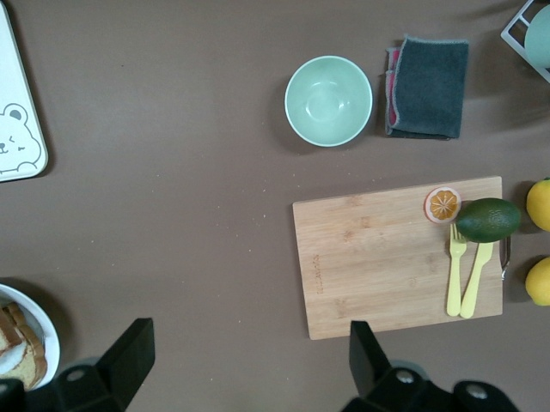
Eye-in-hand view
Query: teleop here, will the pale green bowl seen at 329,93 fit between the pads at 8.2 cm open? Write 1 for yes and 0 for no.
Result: 0
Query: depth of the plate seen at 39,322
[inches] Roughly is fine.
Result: 22 in
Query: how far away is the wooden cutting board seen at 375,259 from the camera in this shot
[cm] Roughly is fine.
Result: 54 cm
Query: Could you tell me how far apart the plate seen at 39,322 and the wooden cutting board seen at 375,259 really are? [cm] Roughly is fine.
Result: 57 cm
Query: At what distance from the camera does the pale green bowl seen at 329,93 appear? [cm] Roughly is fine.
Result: 49 cm
